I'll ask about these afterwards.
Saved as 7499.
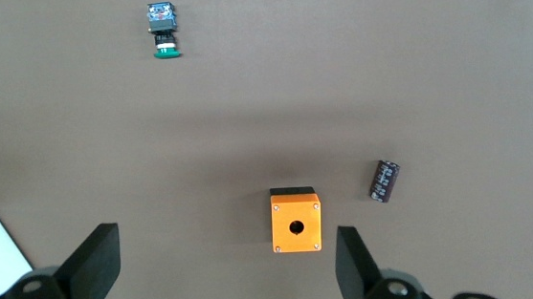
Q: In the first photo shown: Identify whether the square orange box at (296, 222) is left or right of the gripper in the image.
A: Right
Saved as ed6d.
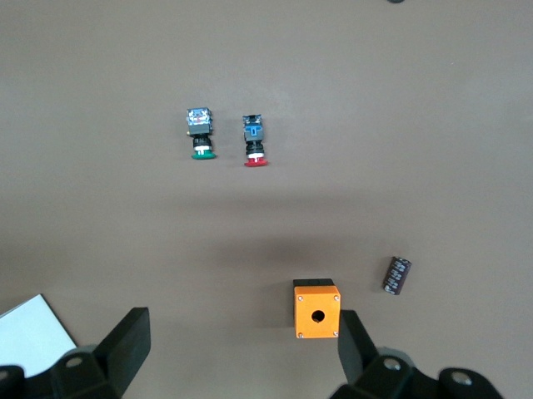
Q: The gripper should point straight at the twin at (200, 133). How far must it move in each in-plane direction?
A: Left by 9.4cm; up by 12.5cm
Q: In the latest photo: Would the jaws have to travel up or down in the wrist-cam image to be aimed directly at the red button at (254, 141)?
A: Up
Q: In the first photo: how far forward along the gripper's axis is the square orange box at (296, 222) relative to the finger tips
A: 38.2cm
